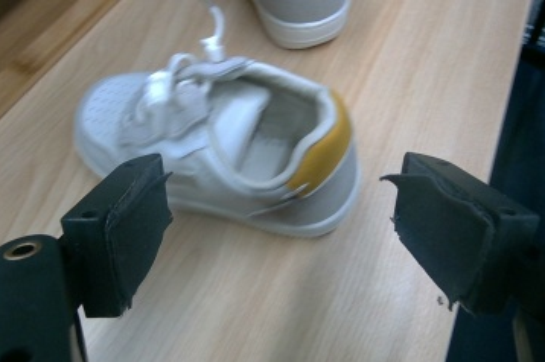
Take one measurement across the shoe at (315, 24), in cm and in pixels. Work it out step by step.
Physical size: about 5.4 cm
Opposite edges: (264, 24), (343, 24)
Size in the image = 343 - 264 = 79 px
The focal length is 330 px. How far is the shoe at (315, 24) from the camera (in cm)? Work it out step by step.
Distance from the camera = focal length * physical size / size in the image = 330 * 5.4 / 79 = 22.6 cm
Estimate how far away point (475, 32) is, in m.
0.228
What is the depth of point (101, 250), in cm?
7.1
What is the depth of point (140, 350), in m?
0.161
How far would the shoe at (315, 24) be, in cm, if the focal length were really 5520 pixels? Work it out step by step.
Distance from the camera = focal length * physical size / size in the image = 5520 * 5.4 / 79 = 377.3 cm
